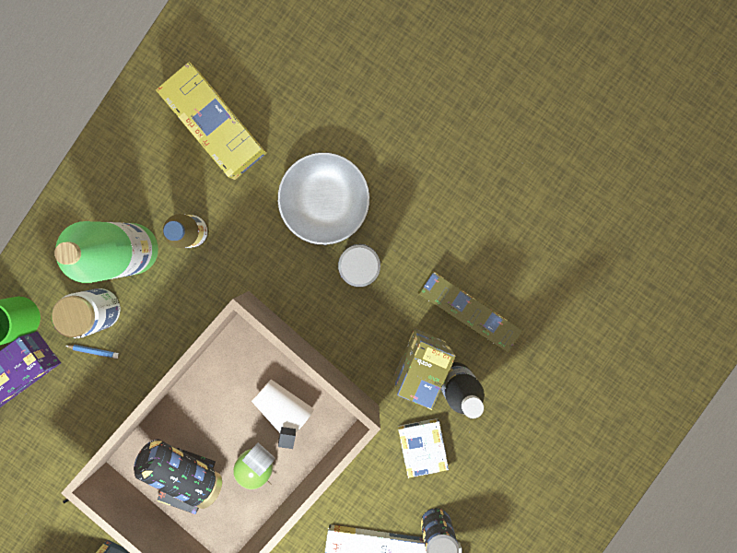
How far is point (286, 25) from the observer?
137.3 centimetres

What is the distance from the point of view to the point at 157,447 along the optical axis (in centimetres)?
127.8

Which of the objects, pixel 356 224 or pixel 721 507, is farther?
pixel 721 507

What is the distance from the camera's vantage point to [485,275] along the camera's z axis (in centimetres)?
139.7

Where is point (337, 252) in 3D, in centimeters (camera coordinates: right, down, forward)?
(-5.3, -4.0, 139.4)

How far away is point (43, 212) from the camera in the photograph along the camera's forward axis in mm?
1388

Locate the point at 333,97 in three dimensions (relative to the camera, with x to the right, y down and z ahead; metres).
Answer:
(-0.059, -0.305, 1.379)

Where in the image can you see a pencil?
[94, 351]

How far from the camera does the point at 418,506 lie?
1.418 metres

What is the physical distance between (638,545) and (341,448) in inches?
48.98

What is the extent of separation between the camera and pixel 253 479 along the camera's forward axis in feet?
4.410

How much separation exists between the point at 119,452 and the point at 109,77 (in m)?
1.116

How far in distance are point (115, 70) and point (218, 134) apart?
0.957 metres

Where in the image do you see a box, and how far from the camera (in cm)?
(211,121), 131.3 cm

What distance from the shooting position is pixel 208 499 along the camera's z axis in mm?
1326

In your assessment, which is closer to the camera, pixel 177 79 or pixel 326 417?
pixel 177 79

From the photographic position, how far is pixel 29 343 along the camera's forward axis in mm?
1340

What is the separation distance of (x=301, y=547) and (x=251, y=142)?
0.704 m
